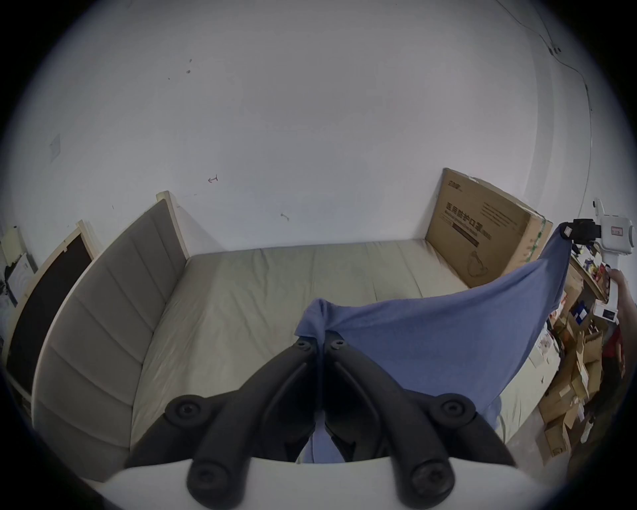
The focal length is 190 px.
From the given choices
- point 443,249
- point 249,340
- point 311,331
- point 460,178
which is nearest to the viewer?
point 311,331

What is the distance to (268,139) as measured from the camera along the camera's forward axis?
0.697 meters

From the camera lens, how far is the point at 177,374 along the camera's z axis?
41.1 cm

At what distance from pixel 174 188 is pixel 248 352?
0.819 meters

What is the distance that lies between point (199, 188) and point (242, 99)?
17.59 inches

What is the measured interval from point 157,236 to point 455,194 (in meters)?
1.519

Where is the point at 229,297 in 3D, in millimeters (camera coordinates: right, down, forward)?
(-358, 169, 694)

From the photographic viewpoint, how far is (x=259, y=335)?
1.888 feet

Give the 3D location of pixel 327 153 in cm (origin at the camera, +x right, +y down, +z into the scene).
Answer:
(4.2, -46.6, 78.2)

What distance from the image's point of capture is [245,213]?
0.871m

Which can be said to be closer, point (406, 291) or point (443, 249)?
point (406, 291)

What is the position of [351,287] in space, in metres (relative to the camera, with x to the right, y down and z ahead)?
(0.137, 0.133, 0.775)

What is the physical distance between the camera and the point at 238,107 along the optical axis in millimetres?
579

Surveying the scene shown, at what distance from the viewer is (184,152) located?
0.628 meters

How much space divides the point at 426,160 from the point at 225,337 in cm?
126.5

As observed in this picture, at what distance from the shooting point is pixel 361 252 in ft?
3.253

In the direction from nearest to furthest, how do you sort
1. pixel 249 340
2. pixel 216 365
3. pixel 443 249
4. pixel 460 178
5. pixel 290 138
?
pixel 216 365
pixel 249 340
pixel 290 138
pixel 460 178
pixel 443 249

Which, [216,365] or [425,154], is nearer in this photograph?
[216,365]

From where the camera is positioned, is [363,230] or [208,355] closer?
[208,355]

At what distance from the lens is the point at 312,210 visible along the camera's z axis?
0.932 meters

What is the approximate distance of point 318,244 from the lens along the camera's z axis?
1.029 m

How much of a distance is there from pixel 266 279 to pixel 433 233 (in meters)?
1.057

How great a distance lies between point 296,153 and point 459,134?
989 mm
